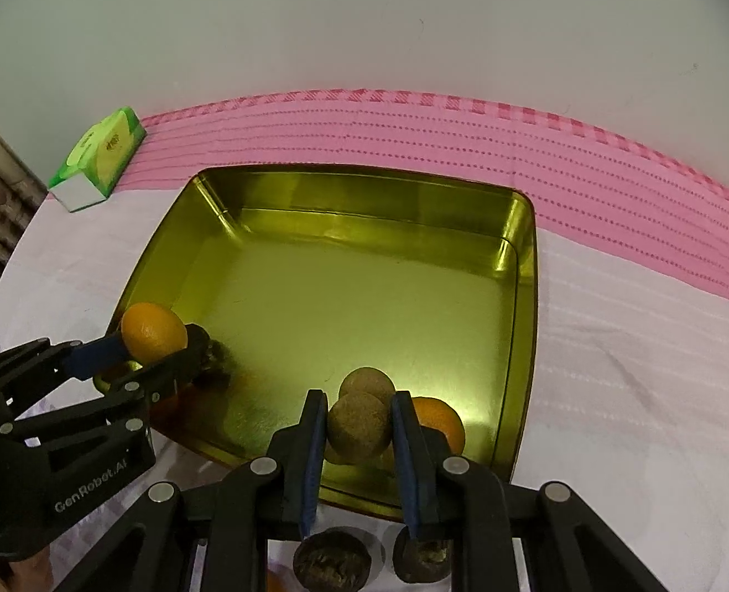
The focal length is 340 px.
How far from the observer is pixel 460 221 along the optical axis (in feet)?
0.697

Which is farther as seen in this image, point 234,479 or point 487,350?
point 487,350

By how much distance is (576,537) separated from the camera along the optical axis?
48 mm

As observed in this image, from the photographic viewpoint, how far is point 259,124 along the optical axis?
12.75 inches

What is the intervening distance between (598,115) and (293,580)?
446 mm

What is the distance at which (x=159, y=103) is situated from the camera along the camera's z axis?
0.385 metres

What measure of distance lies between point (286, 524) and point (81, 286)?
1.145 feet

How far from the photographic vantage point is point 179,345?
157mm

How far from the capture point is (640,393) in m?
0.154

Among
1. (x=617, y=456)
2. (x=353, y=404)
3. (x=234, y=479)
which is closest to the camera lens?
(x=234, y=479)

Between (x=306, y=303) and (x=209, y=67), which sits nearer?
(x=306, y=303)

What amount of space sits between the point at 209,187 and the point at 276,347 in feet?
0.451

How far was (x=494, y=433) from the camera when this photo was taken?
0.162 metres

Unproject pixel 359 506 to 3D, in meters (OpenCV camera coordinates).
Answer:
(-0.002, 0.086, 0.121)

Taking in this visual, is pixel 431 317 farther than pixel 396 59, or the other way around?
pixel 396 59

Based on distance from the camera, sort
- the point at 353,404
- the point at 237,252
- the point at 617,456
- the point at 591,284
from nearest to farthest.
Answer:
the point at 353,404 → the point at 617,456 → the point at 591,284 → the point at 237,252

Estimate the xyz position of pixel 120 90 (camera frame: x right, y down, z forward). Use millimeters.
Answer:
(-386, -338, 367)

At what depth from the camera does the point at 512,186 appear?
23.8 centimetres

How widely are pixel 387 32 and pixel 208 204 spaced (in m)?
0.233

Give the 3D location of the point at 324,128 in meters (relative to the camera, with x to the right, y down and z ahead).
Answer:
(-0.037, -0.162, 0.300)

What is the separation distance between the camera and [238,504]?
0.061 m

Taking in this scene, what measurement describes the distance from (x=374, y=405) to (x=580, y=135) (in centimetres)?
31.5

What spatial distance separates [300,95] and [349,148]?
0.123 meters
